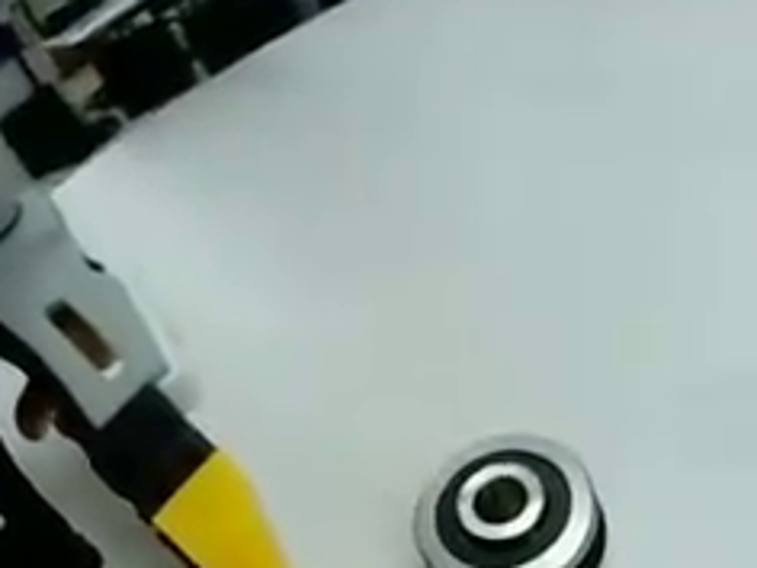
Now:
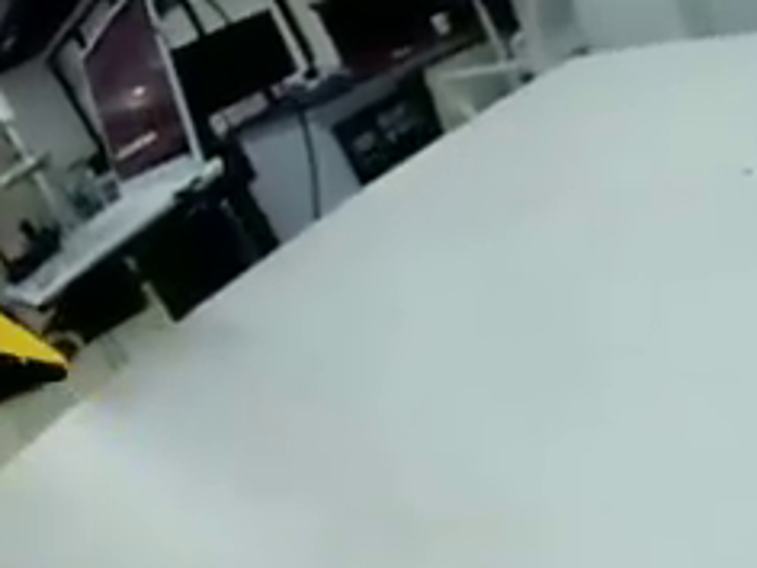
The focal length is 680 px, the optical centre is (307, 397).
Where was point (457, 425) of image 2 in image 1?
[573, 171]
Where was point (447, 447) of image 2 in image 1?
[563, 193]
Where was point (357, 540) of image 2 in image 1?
[452, 286]
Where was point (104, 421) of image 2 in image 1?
[144, 164]
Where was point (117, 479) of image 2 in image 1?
[155, 220]
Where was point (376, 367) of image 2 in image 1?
[471, 108]
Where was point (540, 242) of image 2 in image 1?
[658, 12]
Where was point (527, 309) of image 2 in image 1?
[650, 69]
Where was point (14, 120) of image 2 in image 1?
out of view
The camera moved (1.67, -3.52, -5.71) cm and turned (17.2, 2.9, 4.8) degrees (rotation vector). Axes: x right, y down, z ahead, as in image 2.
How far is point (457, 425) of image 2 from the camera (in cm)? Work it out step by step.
Same point in image 1: (573, 171)
Lens distortion: too large to triangulate
Estimated depth ≈ 33.4 cm
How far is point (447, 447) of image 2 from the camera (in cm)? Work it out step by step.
Same point in image 1: (563, 193)
Lens distortion: too large to triangulate
Estimated depth ≈ 32.3 cm
